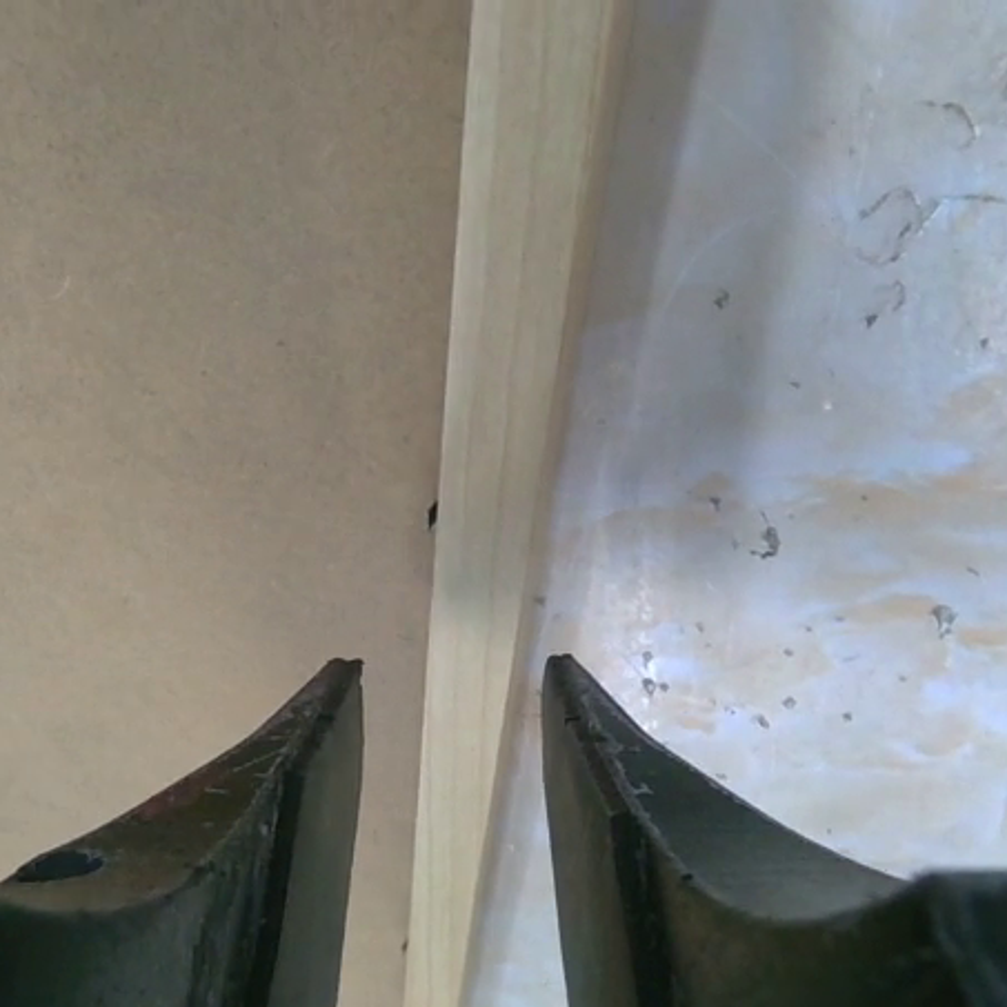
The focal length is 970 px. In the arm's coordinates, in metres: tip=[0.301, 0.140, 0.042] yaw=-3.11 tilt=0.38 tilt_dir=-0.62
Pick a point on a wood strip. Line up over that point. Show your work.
Wood strip: pixel (543, 45)
Going straight down, the gripper lands at: (486, 595)
Gap right in the image ≈ 0.006 m
Gap up in the image ≈ 0.086 m
Image right, in the arm's axes = (cos(yaw), sin(yaw)) = (cos(-3.11), sin(-3.11)) = (-1.000, -0.032)
Image up, in the arm's axes = (-sin(yaw), cos(yaw)) = (0.032, -1.000)
Move = gap right × image right + gap up × image up = 0.006 × (-1.000, -0.032) + 0.086 × (0.032, -1.000) = (-0.003, -0.086) m
Target = tip + move = (0.301, 0.140) + (-0.003, -0.086) = (0.298, 0.054) m
Length of the move = √((-0.003)² + (-0.086)²) = 0.086 m
Already lined up (within 0.02 m)? 0.086 ≥ 0.02, so no
